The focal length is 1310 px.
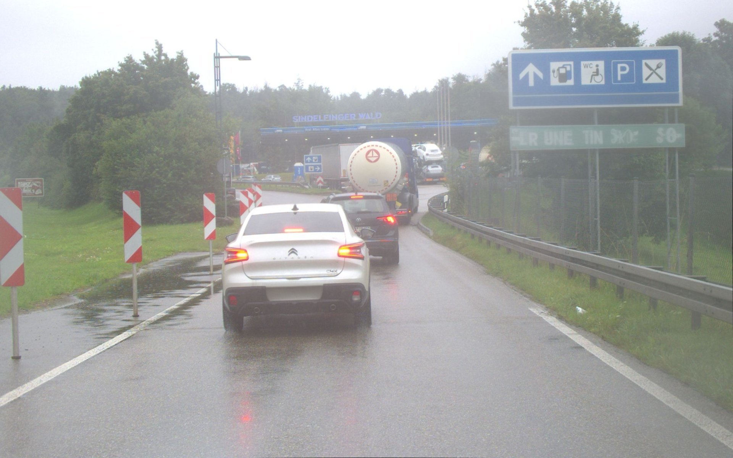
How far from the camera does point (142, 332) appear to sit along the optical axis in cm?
1600

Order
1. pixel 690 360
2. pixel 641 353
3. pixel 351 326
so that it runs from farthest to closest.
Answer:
pixel 351 326 > pixel 641 353 > pixel 690 360

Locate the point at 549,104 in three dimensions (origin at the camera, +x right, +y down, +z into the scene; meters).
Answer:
(4.81, -3.08, 33.91)

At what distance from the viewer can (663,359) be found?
494 inches

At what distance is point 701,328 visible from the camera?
45.0 ft

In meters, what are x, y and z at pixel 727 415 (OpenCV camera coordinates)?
(2.59, 1.35, 9.32)

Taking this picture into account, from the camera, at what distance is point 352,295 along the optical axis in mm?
14468

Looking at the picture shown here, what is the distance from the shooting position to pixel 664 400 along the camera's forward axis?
987 cm

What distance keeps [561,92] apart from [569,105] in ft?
1.25

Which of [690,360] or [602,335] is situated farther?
[602,335]

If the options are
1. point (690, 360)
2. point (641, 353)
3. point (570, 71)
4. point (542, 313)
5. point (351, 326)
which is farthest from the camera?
point (570, 71)

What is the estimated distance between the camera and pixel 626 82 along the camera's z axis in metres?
33.9

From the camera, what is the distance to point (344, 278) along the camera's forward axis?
1447 centimetres

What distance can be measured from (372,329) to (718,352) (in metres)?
4.01

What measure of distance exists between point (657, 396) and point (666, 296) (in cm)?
411

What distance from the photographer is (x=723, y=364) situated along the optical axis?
11.5 meters

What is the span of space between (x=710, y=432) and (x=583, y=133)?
2589cm

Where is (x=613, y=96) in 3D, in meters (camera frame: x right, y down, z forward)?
(6.46, -3.29, 33.89)

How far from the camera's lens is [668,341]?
1340 cm

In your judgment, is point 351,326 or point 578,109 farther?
point 578,109

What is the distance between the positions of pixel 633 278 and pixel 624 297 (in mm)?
1844

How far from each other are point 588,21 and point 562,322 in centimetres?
3999

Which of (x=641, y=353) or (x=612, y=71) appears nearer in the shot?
(x=641, y=353)
